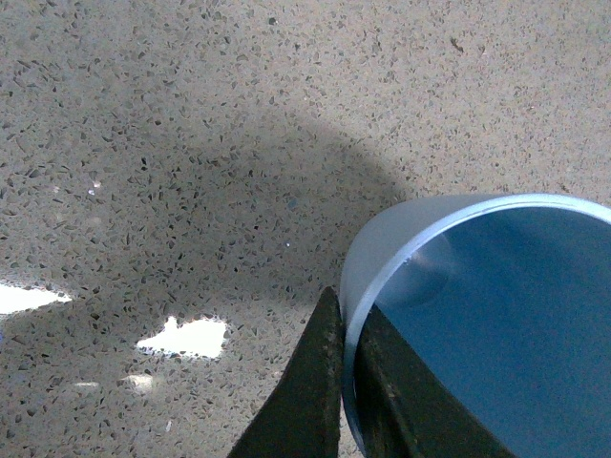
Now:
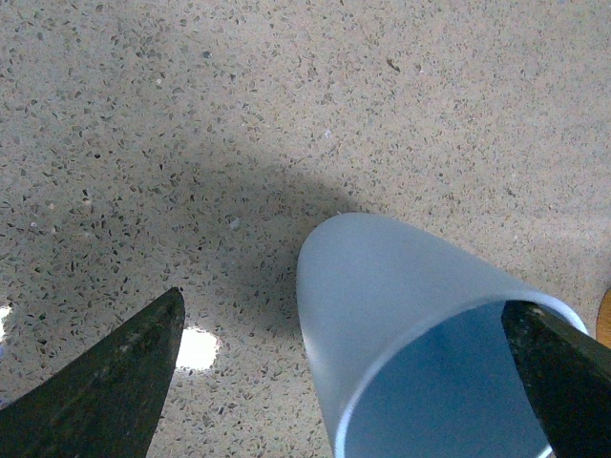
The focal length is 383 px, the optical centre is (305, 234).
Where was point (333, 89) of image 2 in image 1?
[396, 66]
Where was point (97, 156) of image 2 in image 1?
[158, 122]
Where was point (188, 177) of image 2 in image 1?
[248, 151]
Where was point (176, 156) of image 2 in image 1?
[236, 128]
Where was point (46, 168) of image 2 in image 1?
[106, 132]
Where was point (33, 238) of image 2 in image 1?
[90, 206]
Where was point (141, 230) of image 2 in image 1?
[198, 204]
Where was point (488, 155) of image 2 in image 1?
[544, 146]
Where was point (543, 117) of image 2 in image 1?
[601, 110]
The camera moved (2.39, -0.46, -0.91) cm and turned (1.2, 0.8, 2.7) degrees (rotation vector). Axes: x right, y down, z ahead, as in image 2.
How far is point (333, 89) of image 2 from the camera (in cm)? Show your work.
Match in image 1: (396, 66)
Lens distortion: small
Corrected for the turn = (396, 66) rotated by (-1.2, -0.8, -2.7) degrees = (382, 72)
Disparity in x = 382 - 333 = 49 px
Pixels from centre = 382 - 305 = 77 px
Depth = (focal length * move right - pixels from centre * move ahead) / disparity = (383 * 2.39 - 77 * (-0.91)) / 49 = (915.37 - (-70.07)) / 49 = 985.44 / 49 = 20.1 cm
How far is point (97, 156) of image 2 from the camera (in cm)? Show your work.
Match in image 1: (158, 122)
Lens distortion: small
Corrected for the turn = (158, 122) rotated by (-1.2, -0.8, -2.7) degrees = (148, 137)
Disparity in x = 148 - 97 = 51 px
Pixels from centre = 148 - 305 = -157 px
Depth = (focal length * move right - pixels from centre * move ahead) / disparity = (383 * 2.39 - (-157) * (-0.91)) / 51 = (915.37 - 142.87) / 51 = 772.5 / 51 = 15.1 cm
